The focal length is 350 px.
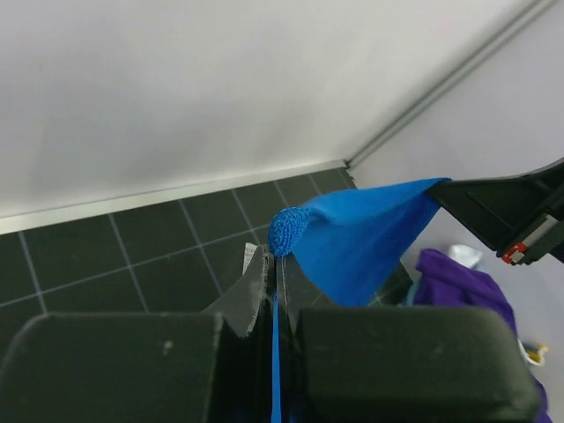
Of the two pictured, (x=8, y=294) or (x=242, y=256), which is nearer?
(x=8, y=294)

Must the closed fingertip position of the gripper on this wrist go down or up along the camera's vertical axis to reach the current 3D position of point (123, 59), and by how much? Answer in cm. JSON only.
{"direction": "up", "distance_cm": 15.5}

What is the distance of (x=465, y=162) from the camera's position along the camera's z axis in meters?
0.723

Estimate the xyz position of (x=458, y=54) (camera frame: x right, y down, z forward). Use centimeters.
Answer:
(33.1, -29.9, 64.4)

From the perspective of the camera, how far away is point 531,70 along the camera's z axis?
608mm

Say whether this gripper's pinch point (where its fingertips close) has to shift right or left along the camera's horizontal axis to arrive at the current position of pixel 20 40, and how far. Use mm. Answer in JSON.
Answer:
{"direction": "left", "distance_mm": 187}

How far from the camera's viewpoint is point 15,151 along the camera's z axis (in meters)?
0.336

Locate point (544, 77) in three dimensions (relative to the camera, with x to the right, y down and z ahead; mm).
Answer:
(457, -238, 599)

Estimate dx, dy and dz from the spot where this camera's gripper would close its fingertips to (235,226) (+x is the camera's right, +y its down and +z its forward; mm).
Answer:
(-77, 3, 444)

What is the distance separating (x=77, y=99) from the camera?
318mm

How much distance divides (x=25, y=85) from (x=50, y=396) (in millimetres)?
338

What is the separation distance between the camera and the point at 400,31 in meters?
0.479

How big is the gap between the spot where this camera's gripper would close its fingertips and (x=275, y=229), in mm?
20

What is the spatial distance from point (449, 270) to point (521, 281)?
0.167 m

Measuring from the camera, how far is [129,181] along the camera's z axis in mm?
485

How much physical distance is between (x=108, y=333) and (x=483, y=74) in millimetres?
797

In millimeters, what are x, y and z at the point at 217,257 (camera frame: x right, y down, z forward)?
(-103, 70, 545)

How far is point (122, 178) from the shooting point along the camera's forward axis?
0.470 meters

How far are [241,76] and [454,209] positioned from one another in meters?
0.273

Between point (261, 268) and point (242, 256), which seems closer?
point (261, 268)

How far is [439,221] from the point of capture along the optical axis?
78.4cm

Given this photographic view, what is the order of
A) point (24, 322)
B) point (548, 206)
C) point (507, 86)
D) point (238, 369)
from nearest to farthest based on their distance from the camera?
1. point (238, 369)
2. point (548, 206)
3. point (24, 322)
4. point (507, 86)

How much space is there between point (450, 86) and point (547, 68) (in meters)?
0.158

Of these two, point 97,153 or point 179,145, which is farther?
point 179,145

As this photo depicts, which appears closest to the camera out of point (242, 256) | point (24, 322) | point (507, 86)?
point (24, 322)

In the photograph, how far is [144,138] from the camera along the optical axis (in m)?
0.418

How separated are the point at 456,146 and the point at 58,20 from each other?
2.335 ft
